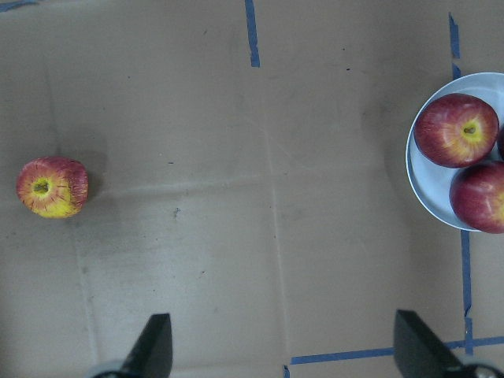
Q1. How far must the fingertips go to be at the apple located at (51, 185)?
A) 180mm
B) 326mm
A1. B) 326mm

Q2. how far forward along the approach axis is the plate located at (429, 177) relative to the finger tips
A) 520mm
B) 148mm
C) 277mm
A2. C) 277mm

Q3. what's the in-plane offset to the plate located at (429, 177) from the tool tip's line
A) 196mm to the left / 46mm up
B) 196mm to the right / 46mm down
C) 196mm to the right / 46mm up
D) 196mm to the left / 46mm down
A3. C) 196mm to the right / 46mm up

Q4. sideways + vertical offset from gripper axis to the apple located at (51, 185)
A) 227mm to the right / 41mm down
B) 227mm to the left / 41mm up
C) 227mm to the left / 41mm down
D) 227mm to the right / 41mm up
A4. B) 227mm to the left / 41mm up

